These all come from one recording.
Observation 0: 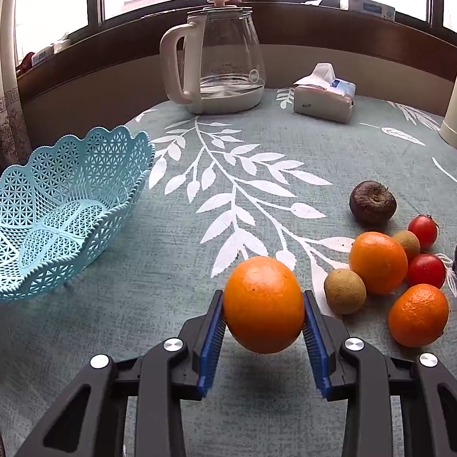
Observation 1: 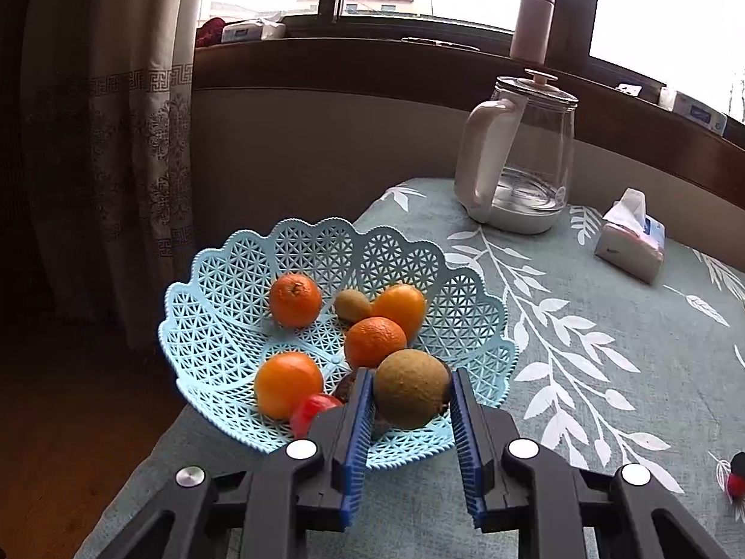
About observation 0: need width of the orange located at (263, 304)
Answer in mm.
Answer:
34 millimeters.
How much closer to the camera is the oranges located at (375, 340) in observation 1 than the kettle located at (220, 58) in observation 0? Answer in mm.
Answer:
111 millimeters.
